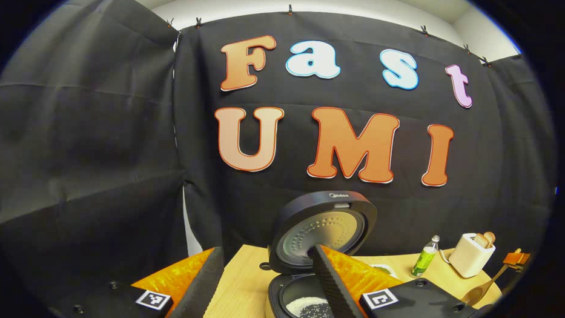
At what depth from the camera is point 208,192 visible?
3.233 feet

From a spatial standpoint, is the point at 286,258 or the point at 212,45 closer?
the point at 286,258

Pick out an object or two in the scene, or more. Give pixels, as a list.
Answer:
- toaster [472,254]
- wooden spoon [479,290]

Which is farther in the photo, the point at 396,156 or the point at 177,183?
the point at 177,183

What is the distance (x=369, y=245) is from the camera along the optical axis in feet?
2.53

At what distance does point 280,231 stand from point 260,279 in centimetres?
42.7

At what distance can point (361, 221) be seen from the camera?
14.85 inches

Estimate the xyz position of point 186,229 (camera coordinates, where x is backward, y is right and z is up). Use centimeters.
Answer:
(-95.5, -55.0, -46.4)

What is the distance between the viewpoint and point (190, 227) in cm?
96.0

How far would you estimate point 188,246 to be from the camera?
3.154ft

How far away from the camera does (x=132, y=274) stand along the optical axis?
504 millimetres

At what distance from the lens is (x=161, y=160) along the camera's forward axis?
80.4 cm

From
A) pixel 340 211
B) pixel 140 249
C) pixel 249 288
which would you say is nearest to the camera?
pixel 340 211

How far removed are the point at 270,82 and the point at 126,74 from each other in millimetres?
660

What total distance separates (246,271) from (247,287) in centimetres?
10.9

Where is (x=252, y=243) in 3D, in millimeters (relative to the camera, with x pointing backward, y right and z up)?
(-959, -159, -525)

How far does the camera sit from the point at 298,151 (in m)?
0.81

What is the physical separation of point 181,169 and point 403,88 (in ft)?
3.94
